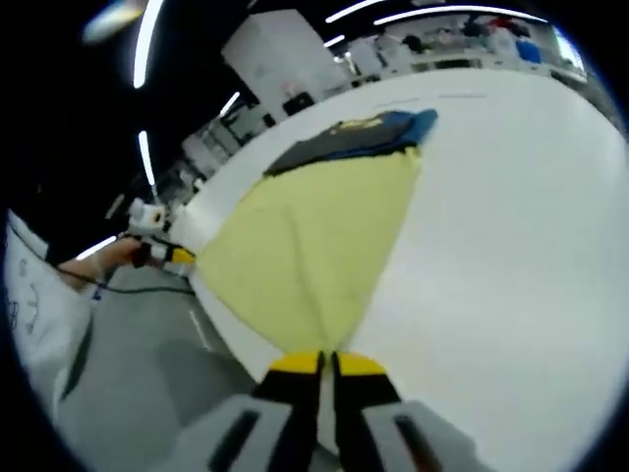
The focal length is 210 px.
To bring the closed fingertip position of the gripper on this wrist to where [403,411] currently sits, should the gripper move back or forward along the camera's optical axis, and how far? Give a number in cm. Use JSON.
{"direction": "back", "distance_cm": 7.7}

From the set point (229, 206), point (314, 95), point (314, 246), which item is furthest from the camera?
point (314, 95)

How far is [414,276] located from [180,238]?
85.0 cm

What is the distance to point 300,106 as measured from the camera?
7.190 feet

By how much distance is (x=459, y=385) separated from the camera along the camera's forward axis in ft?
0.235

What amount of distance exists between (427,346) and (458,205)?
4.41 inches

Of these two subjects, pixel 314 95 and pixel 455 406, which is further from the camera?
pixel 314 95

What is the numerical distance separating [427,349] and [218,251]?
33.7cm

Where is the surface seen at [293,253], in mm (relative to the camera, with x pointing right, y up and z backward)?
(-30, 2, -204)

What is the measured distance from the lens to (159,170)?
12.543 ft

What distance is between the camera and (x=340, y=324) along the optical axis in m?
0.130

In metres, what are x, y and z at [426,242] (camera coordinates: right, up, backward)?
(0.073, 0.009, -0.135)

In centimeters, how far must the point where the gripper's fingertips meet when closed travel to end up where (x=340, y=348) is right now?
0.8

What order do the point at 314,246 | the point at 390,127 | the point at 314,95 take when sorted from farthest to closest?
1. the point at 314,95
2. the point at 390,127
3. the point at 314,246

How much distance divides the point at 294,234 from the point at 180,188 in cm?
592.7

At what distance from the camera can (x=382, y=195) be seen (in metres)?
0.188

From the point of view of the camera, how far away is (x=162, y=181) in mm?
4001

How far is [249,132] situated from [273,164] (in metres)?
5.510

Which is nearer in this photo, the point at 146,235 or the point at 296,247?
the point at 296,247

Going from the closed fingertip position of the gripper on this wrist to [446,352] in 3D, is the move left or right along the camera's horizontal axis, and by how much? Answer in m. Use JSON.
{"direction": "right", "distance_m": 0.054}

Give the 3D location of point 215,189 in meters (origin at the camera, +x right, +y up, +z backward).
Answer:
(-0.526, 0.319, -0.868)

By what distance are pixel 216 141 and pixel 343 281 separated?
6184mm

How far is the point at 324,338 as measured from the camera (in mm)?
128

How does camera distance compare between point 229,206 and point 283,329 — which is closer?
point 283,329

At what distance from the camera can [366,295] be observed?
135 millimetres

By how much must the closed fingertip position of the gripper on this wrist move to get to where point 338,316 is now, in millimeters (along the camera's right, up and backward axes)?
(-1, 14, -8)

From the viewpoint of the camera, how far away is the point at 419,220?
5.89 inches
